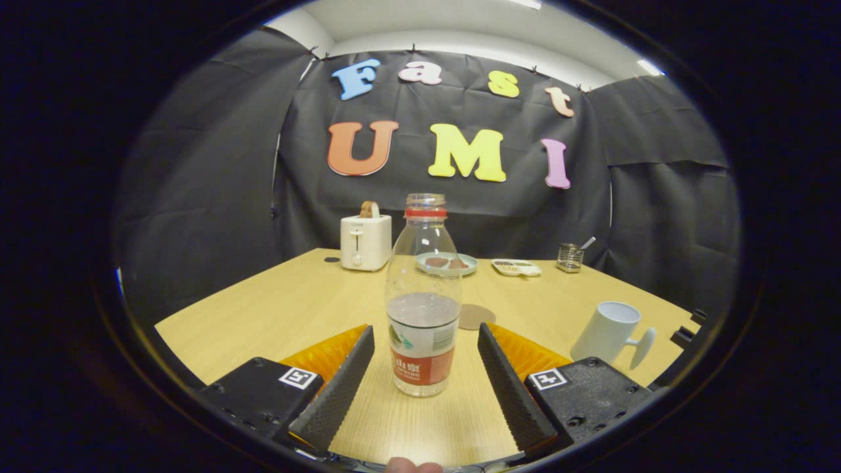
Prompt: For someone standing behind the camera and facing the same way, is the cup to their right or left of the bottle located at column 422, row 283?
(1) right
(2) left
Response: 1

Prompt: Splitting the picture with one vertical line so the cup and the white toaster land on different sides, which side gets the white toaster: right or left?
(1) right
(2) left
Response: 2

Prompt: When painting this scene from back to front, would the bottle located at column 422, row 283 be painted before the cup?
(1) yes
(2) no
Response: 2

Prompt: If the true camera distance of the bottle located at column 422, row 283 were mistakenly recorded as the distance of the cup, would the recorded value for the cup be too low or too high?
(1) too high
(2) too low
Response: 2

